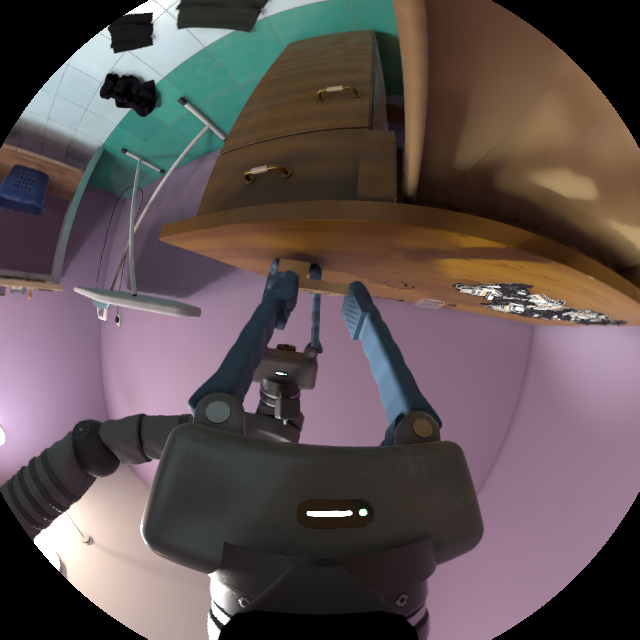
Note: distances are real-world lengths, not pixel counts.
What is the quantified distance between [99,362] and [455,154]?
2.506 m

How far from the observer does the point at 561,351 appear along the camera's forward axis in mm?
308

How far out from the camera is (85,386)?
1089 mm

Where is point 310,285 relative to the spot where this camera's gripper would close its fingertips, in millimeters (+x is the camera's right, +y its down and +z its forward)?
(-8, -5, -16)

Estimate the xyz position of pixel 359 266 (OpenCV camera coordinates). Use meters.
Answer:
(0.051, -0.069, 0.274)

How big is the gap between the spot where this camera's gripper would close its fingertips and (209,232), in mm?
138

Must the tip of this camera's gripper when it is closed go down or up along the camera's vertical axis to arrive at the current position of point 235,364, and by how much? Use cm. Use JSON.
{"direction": "down", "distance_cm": 4.0}

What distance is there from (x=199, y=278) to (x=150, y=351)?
0.566 m

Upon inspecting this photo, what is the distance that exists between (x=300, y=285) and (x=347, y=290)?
35mm

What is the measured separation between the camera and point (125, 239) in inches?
45.02

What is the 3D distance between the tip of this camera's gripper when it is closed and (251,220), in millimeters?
88

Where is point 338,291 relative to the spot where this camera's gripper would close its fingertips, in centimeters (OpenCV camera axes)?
(1.3, 0.0, -1.4)

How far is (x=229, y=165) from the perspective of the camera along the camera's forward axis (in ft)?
0.812

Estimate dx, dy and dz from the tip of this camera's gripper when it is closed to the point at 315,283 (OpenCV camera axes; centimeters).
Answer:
(-0.4, -0.6, -1.6)

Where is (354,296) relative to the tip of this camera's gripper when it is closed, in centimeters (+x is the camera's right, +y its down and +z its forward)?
(2.4, 0.4, -2.0)

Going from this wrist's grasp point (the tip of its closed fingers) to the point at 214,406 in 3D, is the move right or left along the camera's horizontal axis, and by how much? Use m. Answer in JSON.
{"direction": "left", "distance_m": 0.038}

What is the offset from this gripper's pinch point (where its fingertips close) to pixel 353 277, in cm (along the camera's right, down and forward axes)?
(5.5, -5.0, 18.0)

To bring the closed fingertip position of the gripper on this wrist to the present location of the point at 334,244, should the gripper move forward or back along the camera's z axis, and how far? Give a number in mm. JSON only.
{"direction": "forward", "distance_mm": 26}

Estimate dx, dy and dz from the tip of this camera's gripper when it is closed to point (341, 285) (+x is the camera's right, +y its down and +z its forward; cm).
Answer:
(1.5, -0.5, -1.5)

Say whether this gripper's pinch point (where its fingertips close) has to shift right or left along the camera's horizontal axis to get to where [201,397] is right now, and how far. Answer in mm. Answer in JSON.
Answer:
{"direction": "left", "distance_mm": 46}
